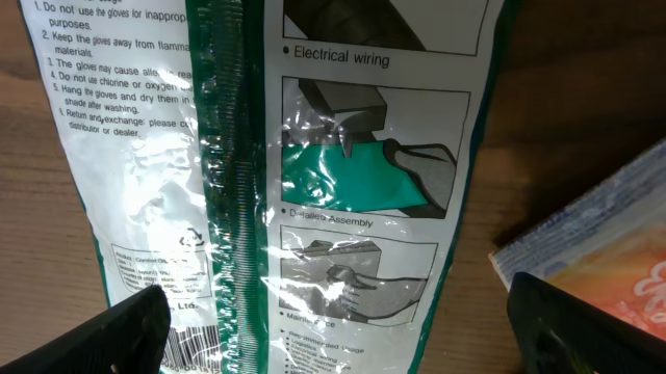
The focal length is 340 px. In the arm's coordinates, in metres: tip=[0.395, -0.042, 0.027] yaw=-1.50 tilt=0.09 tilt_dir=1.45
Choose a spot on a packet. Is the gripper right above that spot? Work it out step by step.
Packet: pixel (343, 332)
Where the gripper would land: (335, 262)
Error right in the image ≈ 0.004 m
Error up in the image ≈ -0.032 m
Image right, in the arm's axes = (cos(yaw), sin(yaw)) = (cos(-1.50), sin(-1.50)) = (0.071, -0.997)
Image up, in the arm's axes = (-sin(yaw), cos(yaw)) = (0.997, 0.071)
Move = error right × image right + error up × image up = 0.004 × (0.071, -0.997) + (-0.032) × (0.997, 0.071) = (-0.032, -0.006) m
Goal = tip + move = (0.395, -0.042) + (-0.032, -0.006) = (0.363, -0.048) m
Distance to move = √((-0.032)² + (-0.006)²) = 0.033 m
Lined up (within 0.02 m)? 0.033 ≥ 0.02, so no
